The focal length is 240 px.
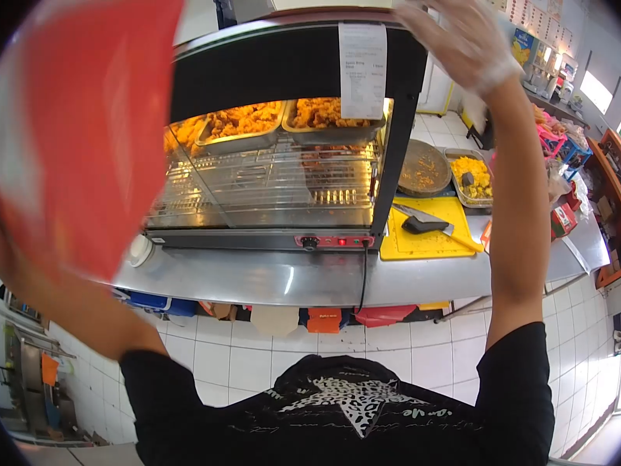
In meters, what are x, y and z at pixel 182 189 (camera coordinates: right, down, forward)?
(-0.515, -0.176, 0.852)

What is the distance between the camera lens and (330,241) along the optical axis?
0.71 m

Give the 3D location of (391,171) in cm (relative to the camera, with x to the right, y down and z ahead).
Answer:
(15.5, -11.9, 42.9)

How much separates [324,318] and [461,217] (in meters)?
0.86

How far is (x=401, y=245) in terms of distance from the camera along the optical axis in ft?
2.44

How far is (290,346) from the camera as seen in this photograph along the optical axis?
4.585 feet

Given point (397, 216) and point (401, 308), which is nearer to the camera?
point (397, 216)

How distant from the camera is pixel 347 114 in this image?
11.50 inches

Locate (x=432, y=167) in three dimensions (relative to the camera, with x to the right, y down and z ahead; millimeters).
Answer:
(486, -264, 837)

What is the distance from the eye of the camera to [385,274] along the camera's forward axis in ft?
2.45

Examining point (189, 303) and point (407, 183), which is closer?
point (407, 183)

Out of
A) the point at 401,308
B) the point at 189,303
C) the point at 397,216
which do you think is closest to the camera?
the point at 397,216

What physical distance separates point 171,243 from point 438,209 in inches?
41.59

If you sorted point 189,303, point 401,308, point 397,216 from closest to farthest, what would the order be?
point 397,216 → point 401,308 → point 189,303

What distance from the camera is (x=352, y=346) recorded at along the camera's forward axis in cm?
136.1

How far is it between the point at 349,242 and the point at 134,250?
895 mm

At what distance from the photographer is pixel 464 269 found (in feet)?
2.28

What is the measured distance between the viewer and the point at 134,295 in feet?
3.68

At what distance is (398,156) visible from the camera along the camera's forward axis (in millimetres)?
395

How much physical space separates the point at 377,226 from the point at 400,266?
0.21 m

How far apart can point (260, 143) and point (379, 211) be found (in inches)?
12.75

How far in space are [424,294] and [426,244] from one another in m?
0.17
